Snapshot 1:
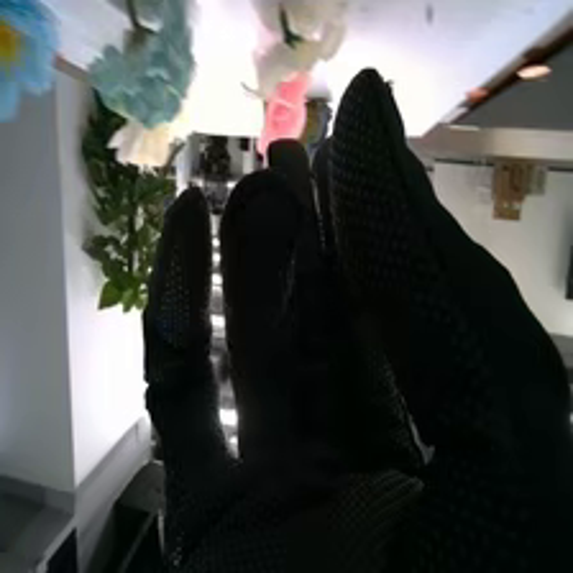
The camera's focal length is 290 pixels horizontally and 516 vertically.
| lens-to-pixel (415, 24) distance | 145 mm |
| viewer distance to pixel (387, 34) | 157 mm |
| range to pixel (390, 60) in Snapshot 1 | 177 mm |
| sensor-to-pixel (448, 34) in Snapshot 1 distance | 148 mm |
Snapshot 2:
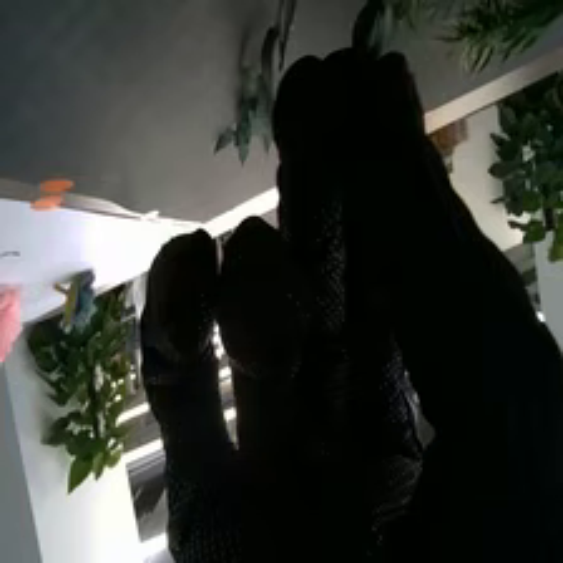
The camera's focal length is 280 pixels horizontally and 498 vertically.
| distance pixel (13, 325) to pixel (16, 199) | 167 mm |
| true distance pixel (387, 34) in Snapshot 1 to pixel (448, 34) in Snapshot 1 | 30 mm |
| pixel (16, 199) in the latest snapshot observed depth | 138 mm |
